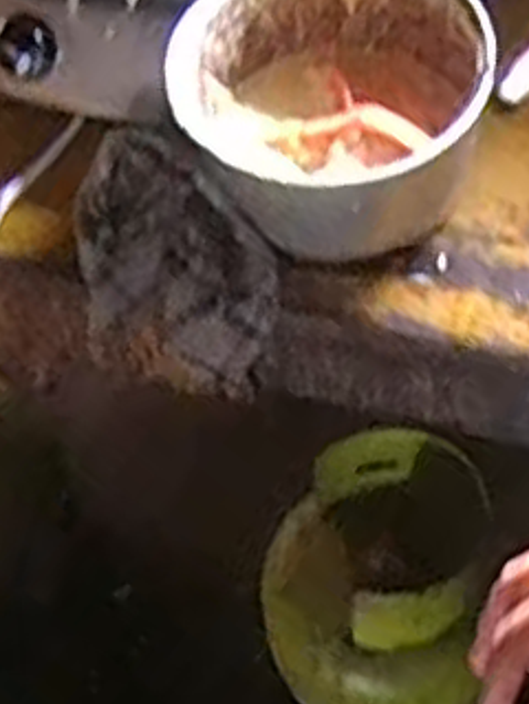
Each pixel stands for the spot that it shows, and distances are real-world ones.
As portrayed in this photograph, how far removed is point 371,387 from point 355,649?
370 mm

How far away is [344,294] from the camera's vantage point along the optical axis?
85.1 centimetres

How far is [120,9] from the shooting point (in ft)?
2.948

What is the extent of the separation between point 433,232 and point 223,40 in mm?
198

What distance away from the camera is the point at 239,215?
0.844 metres

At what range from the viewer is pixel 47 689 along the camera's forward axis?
140.5 cm

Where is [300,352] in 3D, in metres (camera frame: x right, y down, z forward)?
(0.026, 0.000, 0.899)

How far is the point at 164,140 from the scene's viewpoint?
0.853 m

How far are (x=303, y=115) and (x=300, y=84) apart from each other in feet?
0.075

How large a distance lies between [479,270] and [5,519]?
729 mm

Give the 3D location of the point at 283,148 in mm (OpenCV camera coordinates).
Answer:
(13, -140, 880)

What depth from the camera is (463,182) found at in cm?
88.4

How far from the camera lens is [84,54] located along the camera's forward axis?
912mm

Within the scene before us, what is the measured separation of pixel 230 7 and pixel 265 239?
0.548 feet

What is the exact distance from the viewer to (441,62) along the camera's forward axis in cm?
90.9

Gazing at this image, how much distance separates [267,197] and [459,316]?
14.9 cm

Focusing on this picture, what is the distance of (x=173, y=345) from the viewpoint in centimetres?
90.4

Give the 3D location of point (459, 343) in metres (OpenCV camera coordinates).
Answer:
(0.129, -0.006, 0.834)
